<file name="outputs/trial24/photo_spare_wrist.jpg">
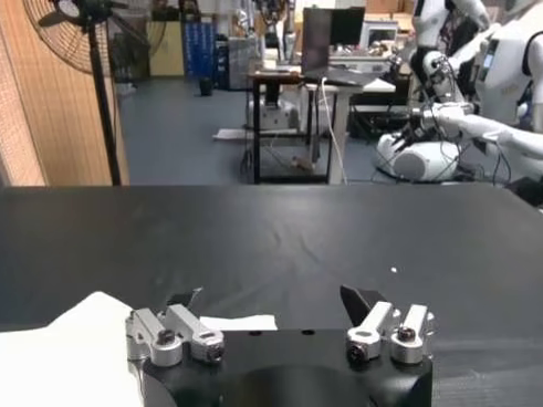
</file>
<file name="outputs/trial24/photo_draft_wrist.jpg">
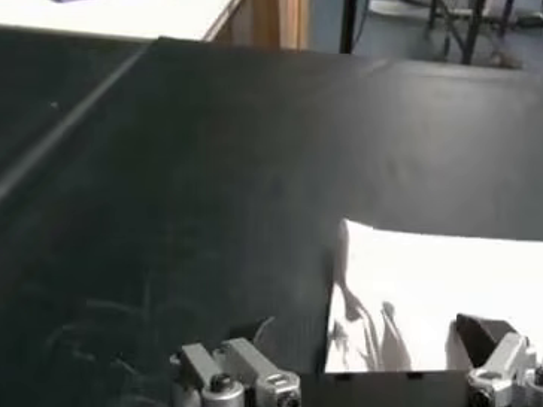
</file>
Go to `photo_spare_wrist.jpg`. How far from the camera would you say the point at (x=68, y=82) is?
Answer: 64.6 inches.
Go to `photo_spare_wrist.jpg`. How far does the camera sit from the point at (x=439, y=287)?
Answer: 14.0 inches.
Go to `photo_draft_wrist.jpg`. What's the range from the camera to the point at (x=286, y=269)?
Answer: 10.9 inches.
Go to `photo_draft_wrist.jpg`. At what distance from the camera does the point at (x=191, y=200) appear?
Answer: 12.9 inches.
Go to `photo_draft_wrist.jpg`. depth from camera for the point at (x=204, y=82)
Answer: 18.4 inches.
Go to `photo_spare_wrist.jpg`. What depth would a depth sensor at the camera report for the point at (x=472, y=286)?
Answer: 14.2 inches.
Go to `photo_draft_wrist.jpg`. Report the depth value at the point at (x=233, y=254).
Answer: 11.3 inches.
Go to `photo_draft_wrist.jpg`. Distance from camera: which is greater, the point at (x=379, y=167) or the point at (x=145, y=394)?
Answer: The point at (x=379, y=167).
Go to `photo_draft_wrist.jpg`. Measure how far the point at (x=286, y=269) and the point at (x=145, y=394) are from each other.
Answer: 3.8 inches.
